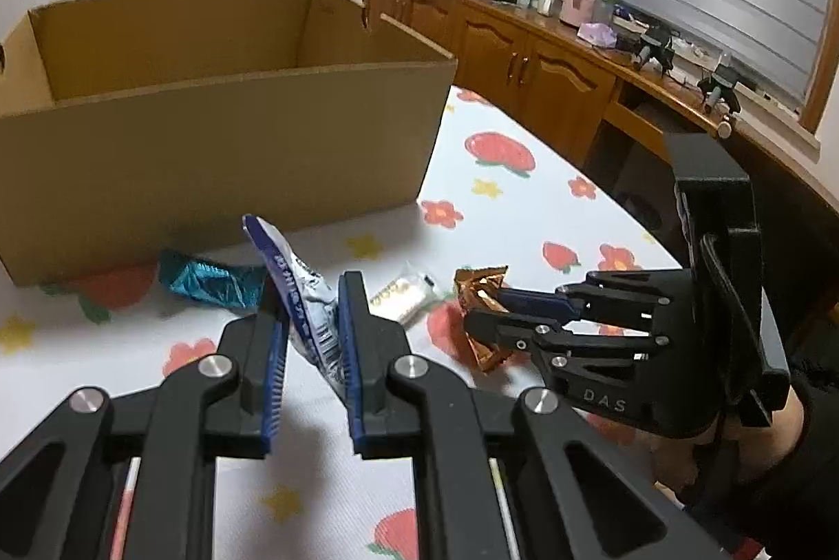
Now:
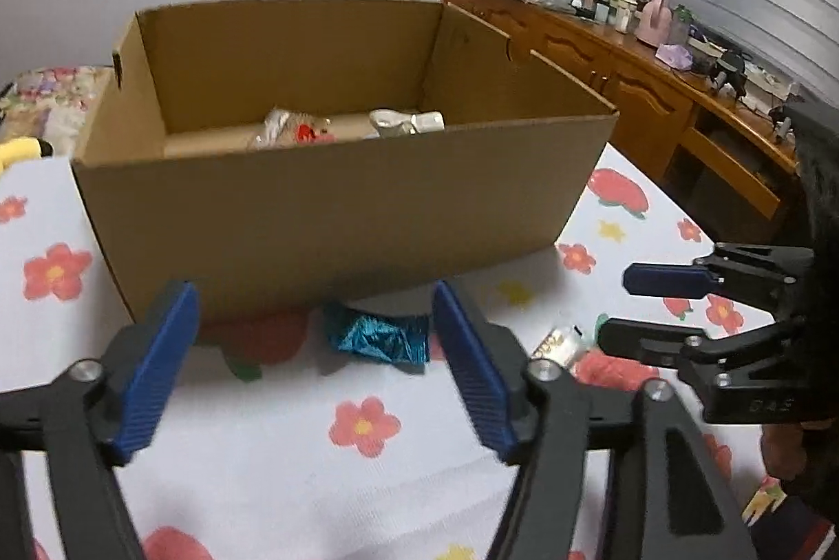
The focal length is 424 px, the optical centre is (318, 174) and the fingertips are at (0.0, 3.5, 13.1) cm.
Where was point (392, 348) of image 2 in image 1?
[225, 293]
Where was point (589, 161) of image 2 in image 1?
[433, 111]
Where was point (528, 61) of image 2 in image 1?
[379, 25]
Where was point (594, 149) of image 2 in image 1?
[435, 98]
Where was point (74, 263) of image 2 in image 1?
out of view
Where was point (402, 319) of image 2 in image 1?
[240, 267]
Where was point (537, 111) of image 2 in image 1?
[363, 62]
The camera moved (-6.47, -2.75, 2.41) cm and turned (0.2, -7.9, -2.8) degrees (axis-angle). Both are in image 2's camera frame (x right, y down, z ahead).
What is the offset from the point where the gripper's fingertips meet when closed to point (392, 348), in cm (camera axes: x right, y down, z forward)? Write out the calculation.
In image 1: (225, 293)
Lens distortion: too large to triangulate
Depth by eye ≈ 21.5 cm
Right of the camera ≈ 4.1 cm
Down from the camera ≈ 9.5 cm
From the fingertips = (right, down, depth) − fingertips = (4.1, 9.5, 21.5) − (0.0, 3.5, 13.1) = (4.1, 6.0, 8.4) cm
Between the fingers? no
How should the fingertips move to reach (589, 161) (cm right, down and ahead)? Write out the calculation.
In image 1: (433, 111)
Lens distortion: too large to triangulate
Depth by eye ≈ 23.6 cm
Right of the camera ≈ 17.7 cm
Down from the camera ≈ -0.8 cm
From the fingertips = (right, down, depth) − fingertips = (17.7, -0.8, 23.6) − (0.0, 3.5, 13.1) = (17.7, -4.3, 10.5) cm
Between the fingers? no
